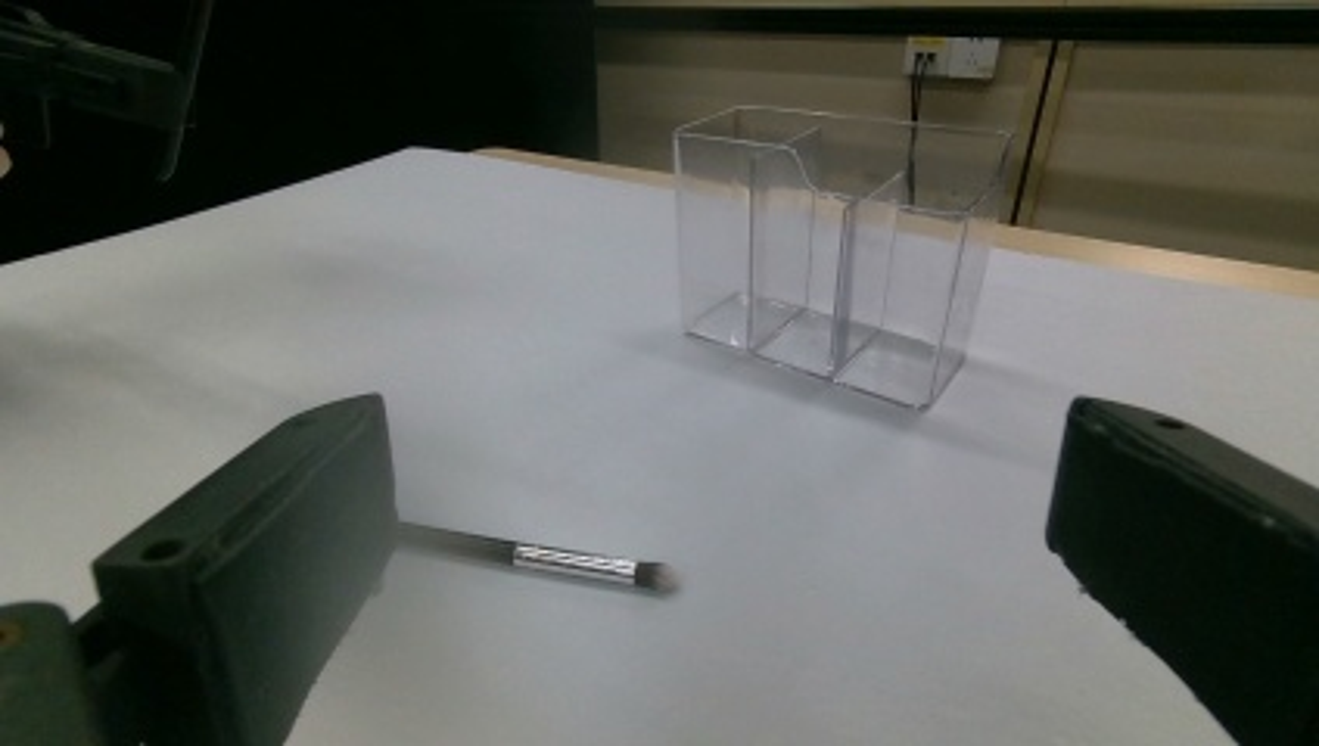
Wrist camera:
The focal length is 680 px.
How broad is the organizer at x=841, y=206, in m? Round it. About 0.13 m.
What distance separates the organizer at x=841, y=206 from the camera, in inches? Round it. About 10 in.
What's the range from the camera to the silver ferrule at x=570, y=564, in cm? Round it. About 22 cm.
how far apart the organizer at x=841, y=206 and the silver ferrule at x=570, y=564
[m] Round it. About 0.16 m.
